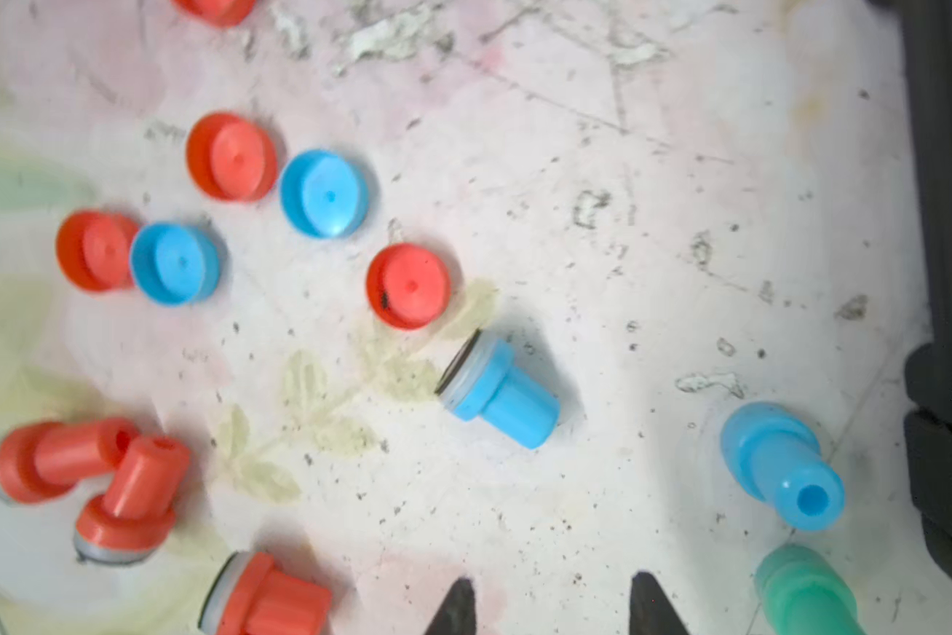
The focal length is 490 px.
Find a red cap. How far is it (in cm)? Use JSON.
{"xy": [410, 283], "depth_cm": 16.2}
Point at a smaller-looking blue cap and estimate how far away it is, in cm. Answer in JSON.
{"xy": [322, 183], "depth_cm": 16.0}
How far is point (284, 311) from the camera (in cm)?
16.9
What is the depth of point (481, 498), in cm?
17.2
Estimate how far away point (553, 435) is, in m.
0.167
